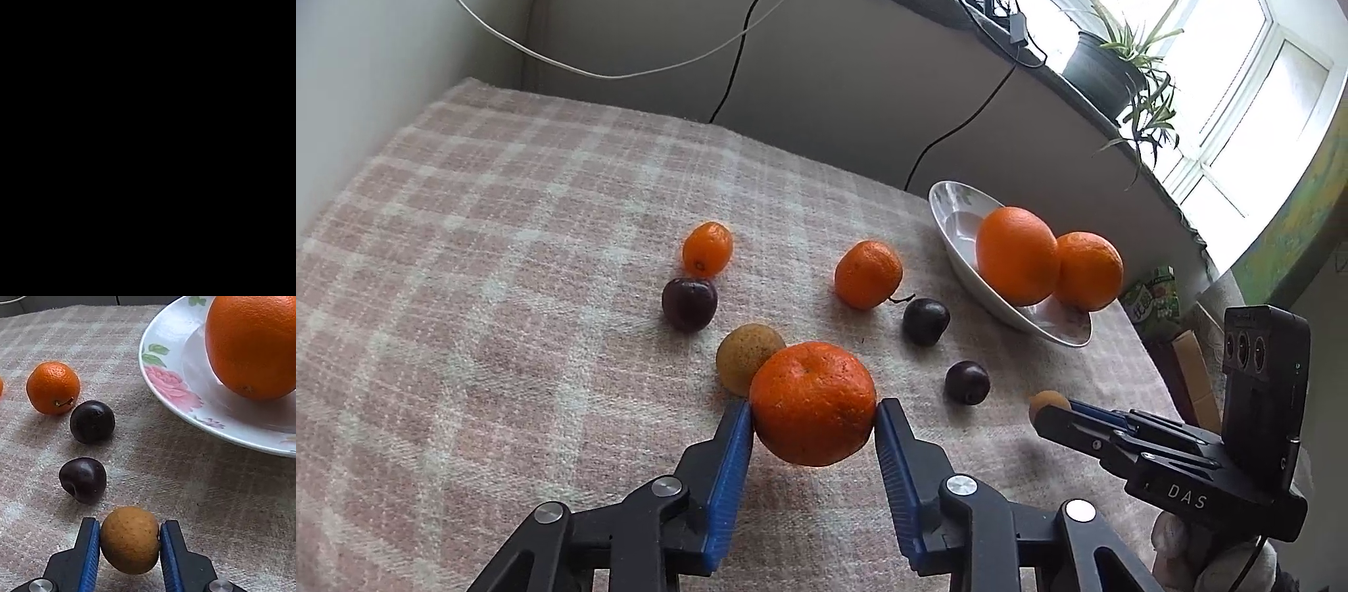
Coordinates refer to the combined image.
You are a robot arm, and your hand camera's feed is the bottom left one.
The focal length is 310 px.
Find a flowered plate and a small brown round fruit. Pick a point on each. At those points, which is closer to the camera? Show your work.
Flowered plate: at (164, 354), depth ≈ 18.6 cm
Small brown round fruit: at (130, 547), depth ≈ 10.9 cm
Compare the depths: 10.9 < 18.6
Closer to the camera: small brown round fruit
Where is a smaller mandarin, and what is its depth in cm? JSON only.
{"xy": [53, 387], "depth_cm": 19.5}
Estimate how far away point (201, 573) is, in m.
0.086
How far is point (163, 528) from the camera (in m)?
0.113
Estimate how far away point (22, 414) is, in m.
0.231
